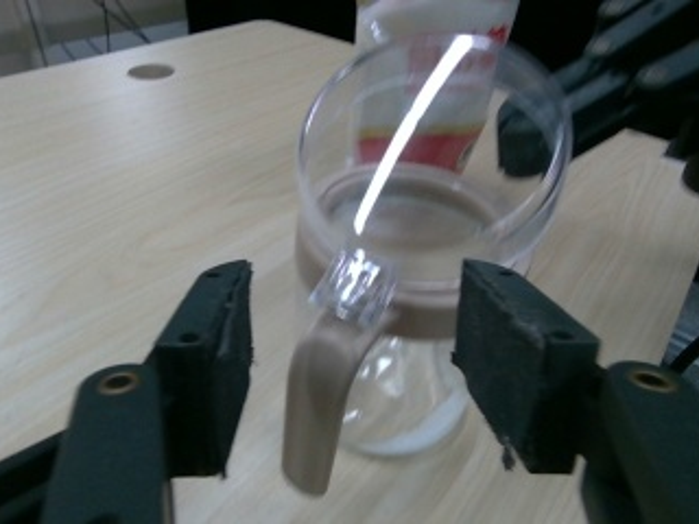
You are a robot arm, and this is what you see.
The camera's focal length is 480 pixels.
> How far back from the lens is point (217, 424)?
Around 7.6 cm
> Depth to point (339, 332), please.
Around 12.6 cm
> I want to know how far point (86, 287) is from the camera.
Around 24.9 cm
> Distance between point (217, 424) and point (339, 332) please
Around 5.4 cm
